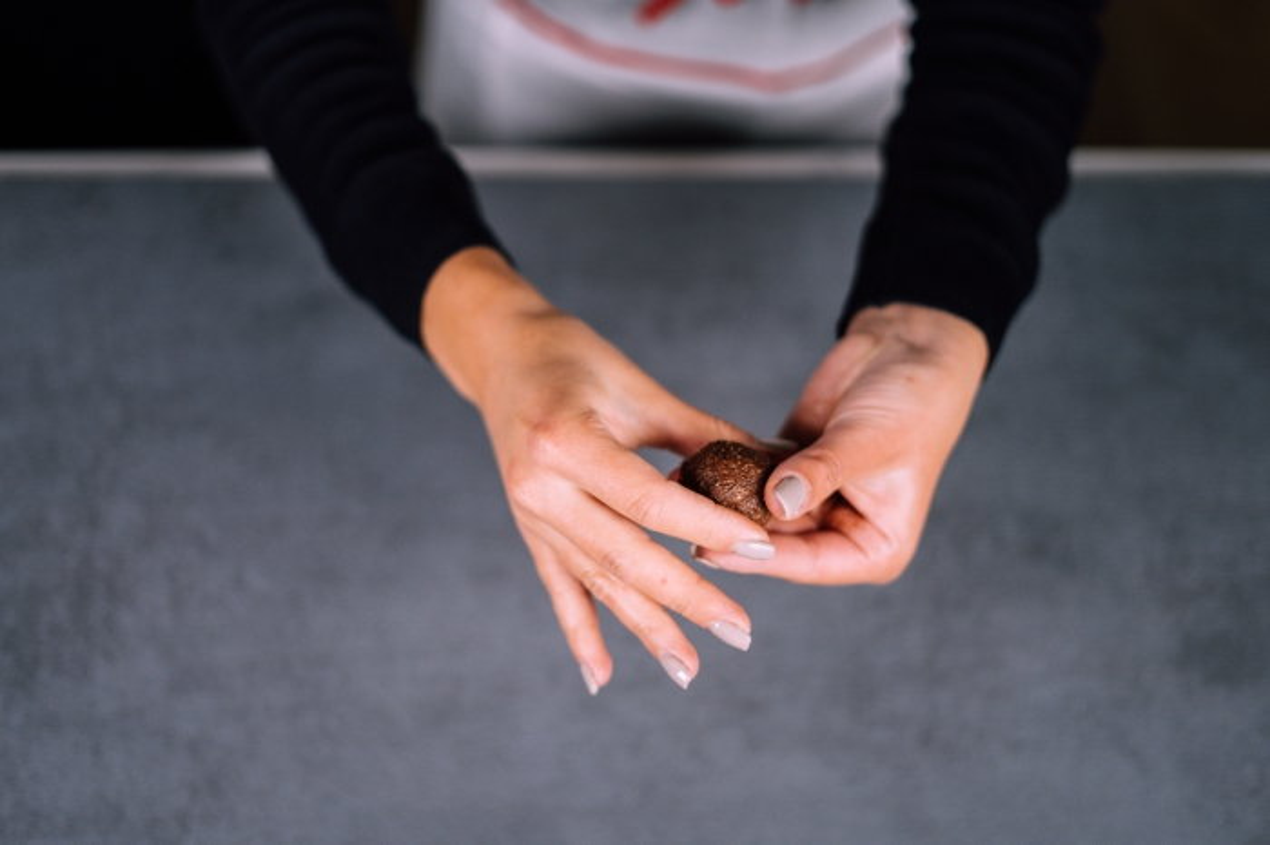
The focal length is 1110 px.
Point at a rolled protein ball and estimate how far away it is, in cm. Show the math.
Location: (730, 477)
Endpoints: (688, 459), (770, 512)
Size in the image = sqrt((770 - 688)^2 + (512 - 459)^2) = 98 px
Actual size: about 2.8 cm
Distance = focal length * actual size / size in the image = 1110 * 2.8 / 98 = 31.7 cm
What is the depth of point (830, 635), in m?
0.352
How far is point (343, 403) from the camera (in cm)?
39.5
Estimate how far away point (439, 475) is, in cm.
38.0
